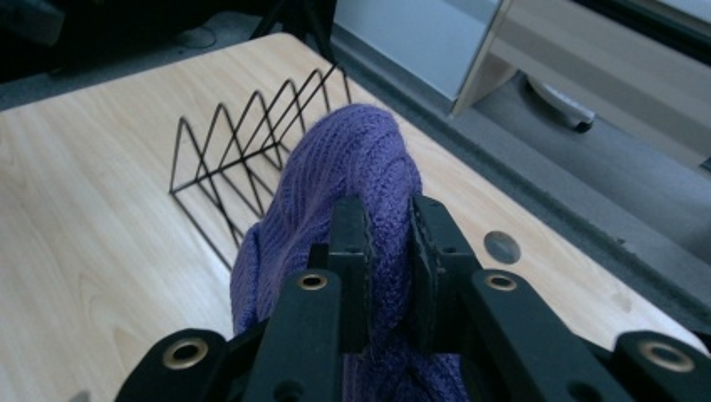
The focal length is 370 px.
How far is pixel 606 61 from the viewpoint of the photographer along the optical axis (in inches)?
44.46

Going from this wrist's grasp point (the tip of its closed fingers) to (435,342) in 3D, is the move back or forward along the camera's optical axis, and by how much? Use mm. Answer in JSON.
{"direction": "back", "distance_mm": 33}

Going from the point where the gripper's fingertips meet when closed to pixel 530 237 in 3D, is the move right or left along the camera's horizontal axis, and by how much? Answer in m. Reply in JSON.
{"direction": "right", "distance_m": 0.224}

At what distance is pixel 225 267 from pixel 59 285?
15.1 centimetres

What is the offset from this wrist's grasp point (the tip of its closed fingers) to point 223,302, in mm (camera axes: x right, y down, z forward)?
(-139, 95, 249)

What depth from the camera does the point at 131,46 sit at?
1531 mm

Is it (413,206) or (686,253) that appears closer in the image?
(413,206)

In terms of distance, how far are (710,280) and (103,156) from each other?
1.771 m

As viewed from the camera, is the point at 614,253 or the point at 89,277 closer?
the point at 89,277

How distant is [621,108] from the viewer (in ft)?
3.814

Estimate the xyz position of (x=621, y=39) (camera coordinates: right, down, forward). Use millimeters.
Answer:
(793, -481, 1076)

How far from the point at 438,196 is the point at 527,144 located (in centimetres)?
124.5

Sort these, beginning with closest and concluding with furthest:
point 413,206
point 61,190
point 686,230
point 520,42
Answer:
1. point 413,206
2. point 61,190
3. point 520,42
4. point 686,230

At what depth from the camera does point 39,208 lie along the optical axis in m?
0.391

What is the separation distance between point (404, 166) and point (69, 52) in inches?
68.90

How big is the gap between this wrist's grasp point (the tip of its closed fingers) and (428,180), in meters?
0.415

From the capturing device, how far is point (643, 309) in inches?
17.29

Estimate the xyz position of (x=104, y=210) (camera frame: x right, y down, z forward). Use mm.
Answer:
(-278, 11, 402)

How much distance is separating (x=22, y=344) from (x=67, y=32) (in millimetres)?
1465

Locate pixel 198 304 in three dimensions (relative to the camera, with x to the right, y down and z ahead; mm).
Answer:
(-153, 102, 356)

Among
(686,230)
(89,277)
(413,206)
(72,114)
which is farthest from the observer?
(686,230)

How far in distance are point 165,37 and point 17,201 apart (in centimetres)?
144.9

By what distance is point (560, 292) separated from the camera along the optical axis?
0.434 m

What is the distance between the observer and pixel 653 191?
58.98 inches

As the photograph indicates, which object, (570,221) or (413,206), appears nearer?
(413,206)

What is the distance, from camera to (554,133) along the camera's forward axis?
164.1 cm

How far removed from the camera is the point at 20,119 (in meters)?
0.461
